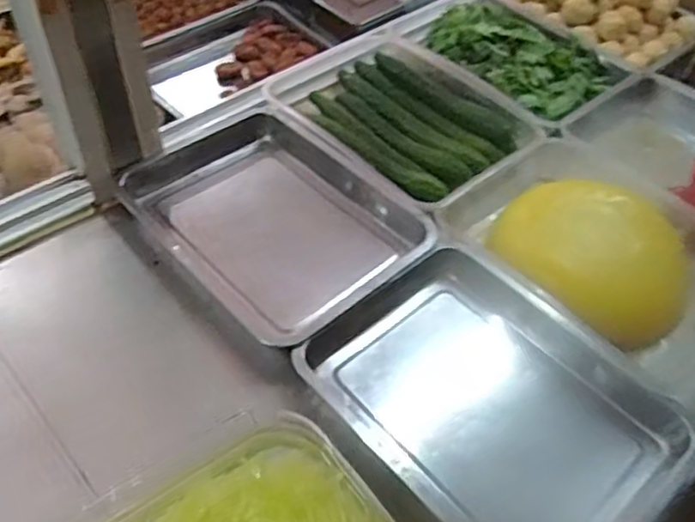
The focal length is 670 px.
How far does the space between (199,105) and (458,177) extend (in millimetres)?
618

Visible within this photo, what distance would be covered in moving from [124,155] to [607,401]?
64.1 cm

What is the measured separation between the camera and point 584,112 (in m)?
1.069

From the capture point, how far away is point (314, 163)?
931 mm

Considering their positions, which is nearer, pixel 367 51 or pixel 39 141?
pixel 39 141

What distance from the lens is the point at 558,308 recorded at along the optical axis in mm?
732

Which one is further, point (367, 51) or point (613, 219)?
point (367, 51)

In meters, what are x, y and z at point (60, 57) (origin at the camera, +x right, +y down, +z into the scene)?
(-0.306, -0.216, 0.711)

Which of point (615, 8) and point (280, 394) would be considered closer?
point (280, 394)

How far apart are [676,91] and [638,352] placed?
0.514 metres

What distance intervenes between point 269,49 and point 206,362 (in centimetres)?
69.6

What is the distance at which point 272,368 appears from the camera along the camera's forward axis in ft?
2.462

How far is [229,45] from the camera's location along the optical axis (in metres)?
1.261

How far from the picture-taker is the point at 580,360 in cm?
72.8

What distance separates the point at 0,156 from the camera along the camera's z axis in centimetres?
93.2

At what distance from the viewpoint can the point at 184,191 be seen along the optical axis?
938 mm

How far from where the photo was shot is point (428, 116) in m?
0.988

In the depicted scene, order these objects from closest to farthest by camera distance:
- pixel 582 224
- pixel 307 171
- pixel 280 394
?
pixel 280 394 < pixel 582 224 < pixel 307 171

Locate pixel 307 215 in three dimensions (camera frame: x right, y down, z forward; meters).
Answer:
(-0.053, -0.061, 0.887)

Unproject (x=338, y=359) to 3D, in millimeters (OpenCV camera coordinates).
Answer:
(-10, 108, 736)

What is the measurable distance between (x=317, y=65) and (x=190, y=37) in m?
0.305

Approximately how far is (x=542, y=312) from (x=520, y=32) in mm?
562

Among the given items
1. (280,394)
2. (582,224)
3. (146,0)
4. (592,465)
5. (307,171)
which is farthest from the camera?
(146,0)
